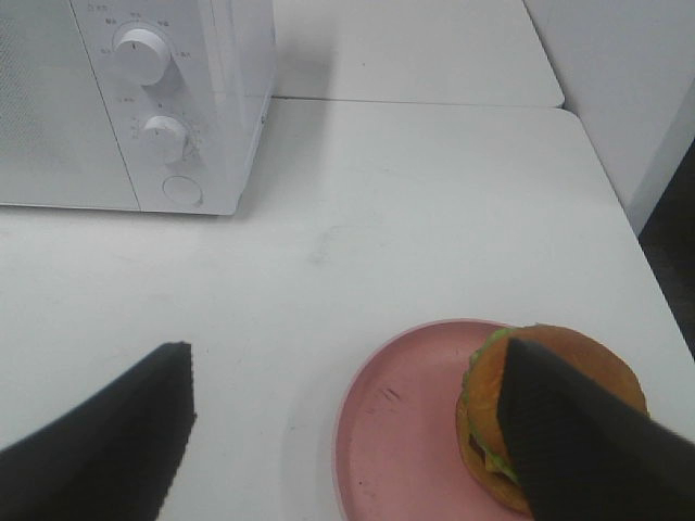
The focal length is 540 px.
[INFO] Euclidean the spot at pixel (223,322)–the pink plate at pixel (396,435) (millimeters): 173
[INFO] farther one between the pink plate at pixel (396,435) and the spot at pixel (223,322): spot at pixel (223,322)
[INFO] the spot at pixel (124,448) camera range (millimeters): 86
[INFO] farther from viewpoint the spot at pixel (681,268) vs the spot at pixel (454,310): spot at pixel (681,268)
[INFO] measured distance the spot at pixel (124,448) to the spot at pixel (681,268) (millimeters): 609
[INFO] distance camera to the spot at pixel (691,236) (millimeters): 586
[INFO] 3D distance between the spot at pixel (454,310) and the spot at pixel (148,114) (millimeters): 310
